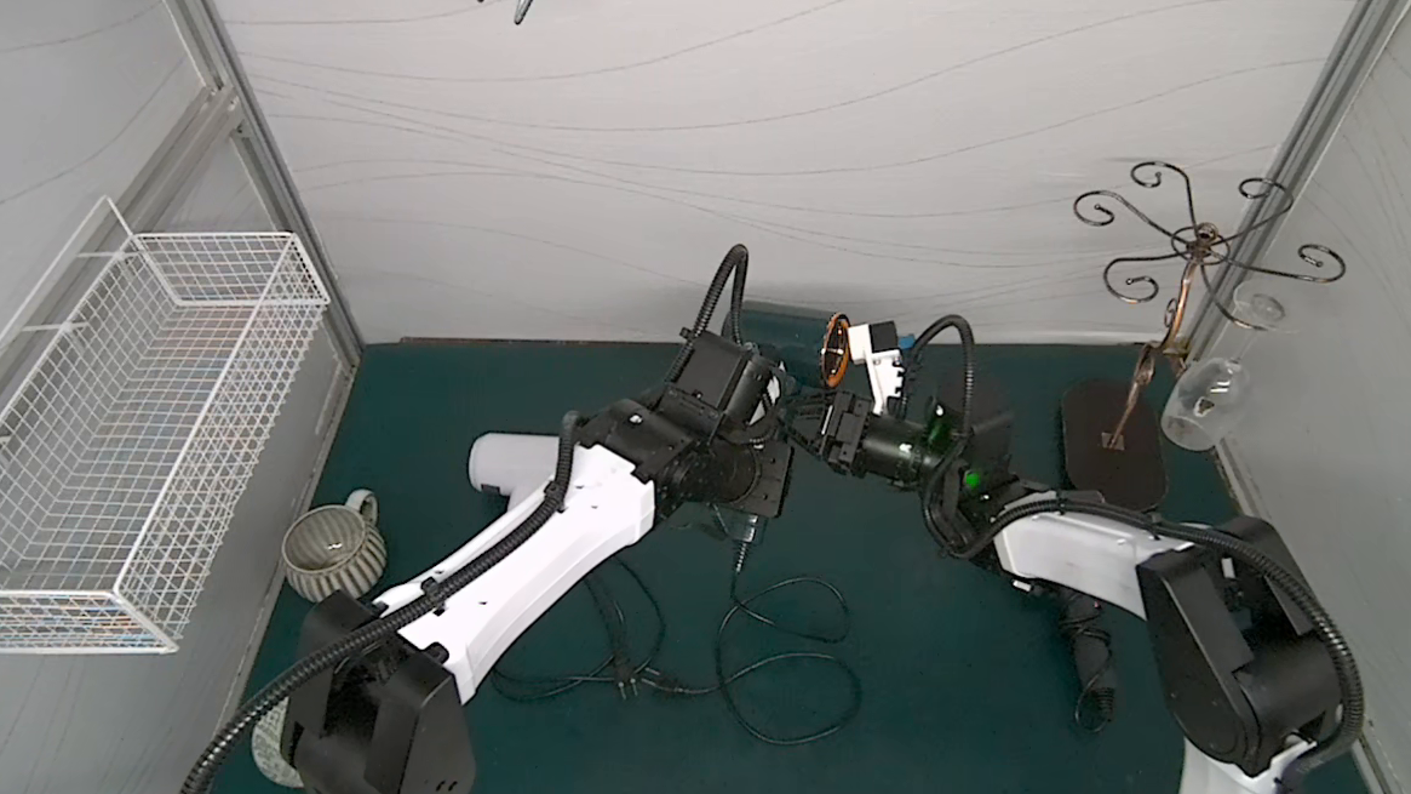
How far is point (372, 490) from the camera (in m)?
1.030
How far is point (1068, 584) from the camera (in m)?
0.659
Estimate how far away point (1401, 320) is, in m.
0.894
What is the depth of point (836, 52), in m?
0.938
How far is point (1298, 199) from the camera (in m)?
1.060
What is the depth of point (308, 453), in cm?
116.6
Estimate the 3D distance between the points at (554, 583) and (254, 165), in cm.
75.5
